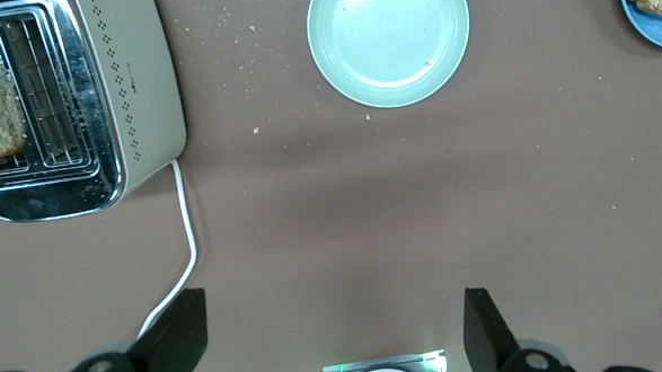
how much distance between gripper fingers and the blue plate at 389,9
Approximately 439 mm.
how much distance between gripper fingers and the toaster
Approximately 347 mm.
